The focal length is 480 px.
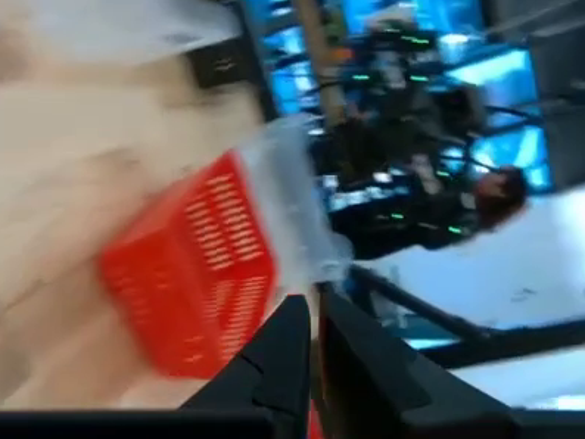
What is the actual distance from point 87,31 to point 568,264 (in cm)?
352.6

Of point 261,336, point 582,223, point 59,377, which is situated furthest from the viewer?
point 582,223

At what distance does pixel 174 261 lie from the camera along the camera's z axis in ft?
0.814

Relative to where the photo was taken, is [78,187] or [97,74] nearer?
[78,187]

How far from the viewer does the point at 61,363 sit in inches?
8.90

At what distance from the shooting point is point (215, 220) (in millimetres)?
364

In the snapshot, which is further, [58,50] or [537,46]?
[537,46]

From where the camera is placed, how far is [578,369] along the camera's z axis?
307.6 centimetres

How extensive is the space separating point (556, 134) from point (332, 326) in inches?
130.19

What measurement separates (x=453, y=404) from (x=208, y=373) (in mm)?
235

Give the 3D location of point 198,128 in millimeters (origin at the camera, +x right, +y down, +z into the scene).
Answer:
(-98, -93, 491)

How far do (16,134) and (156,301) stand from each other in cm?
11.5

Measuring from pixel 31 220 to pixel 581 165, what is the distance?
3.370m

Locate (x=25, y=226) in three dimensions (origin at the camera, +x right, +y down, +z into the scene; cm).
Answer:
(-13.3, 0.3, 23.1)

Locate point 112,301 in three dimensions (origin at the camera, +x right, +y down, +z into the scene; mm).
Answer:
(-107, 49, 278)

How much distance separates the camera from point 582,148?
116.90 inches

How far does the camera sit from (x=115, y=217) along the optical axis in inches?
12.05

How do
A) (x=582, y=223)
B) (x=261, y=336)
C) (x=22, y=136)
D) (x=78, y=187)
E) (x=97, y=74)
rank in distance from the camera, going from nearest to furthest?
(x=261, y=336)
(x=22, y=136)
(x=78, y=187)
(x=97, y=74)
(x=582, y=223)

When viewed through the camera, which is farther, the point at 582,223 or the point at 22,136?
the point at 582,223

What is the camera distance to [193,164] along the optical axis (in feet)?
1.485

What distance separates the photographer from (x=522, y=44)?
274.8cm

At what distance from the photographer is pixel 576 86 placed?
9.318 ft

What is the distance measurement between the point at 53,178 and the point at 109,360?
4.19 inches
